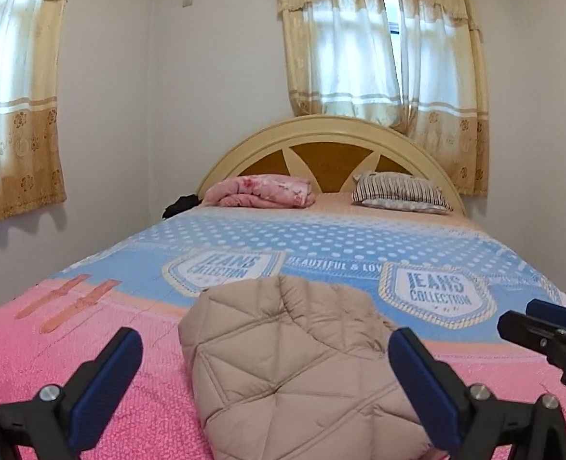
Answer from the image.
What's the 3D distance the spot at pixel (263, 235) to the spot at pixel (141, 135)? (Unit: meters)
That's roughly 1.651 m.
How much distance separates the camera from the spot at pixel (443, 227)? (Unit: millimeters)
It's roughly 1243 mm from the lens.
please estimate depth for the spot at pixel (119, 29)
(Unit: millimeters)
1563 mm from the camera.
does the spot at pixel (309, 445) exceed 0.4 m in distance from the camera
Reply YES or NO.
NO.
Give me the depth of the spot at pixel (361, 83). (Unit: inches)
Estimated at 69.8 in.
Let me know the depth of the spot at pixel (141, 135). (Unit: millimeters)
It's about 2073 mm away.
